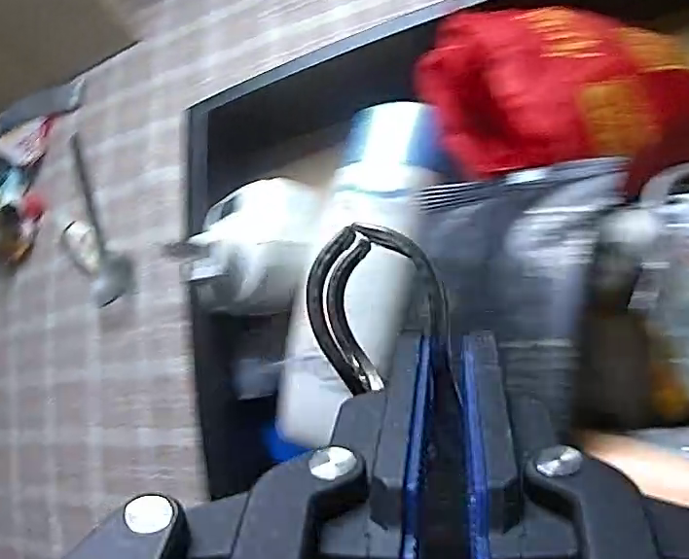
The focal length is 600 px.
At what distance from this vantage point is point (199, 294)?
9.74 inches

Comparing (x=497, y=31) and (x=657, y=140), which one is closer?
(x=657, y=140)

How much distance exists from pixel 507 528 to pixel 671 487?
80 mm

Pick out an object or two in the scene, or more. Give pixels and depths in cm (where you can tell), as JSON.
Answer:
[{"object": "metal nail clipper", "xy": [367, 291], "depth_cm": 21.6}, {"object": "red bag", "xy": [541, 96], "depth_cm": 19.5}, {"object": "box", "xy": [196, 280], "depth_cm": 23.9}, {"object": "white bottle", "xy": [356, 212]}]

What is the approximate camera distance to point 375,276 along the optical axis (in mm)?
216

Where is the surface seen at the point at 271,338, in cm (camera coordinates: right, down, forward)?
(-3.2, 2.6, 25.8)

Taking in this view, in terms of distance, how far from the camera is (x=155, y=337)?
33.0 centimetres

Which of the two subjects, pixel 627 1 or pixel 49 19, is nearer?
pixel 627 1

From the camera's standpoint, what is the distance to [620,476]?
0.254 feet

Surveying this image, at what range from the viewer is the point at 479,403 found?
100mm

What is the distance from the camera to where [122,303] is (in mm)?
349

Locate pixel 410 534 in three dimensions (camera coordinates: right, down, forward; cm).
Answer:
(0.8, 3.5, 7.7)

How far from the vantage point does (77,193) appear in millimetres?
398

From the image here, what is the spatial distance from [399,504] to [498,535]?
14 millimetres

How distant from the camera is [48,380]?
366mm

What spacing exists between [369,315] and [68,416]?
245 mm

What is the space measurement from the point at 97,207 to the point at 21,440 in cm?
17.3

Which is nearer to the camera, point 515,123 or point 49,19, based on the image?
point 515,123
